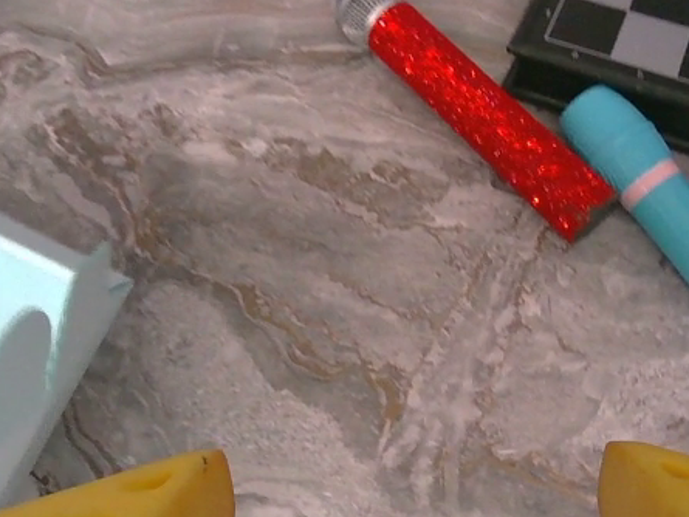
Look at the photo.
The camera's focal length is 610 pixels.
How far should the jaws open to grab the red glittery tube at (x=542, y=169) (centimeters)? 3.7cm
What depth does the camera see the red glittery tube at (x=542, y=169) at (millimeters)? 338mm
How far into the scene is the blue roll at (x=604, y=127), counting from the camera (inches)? 13.3in
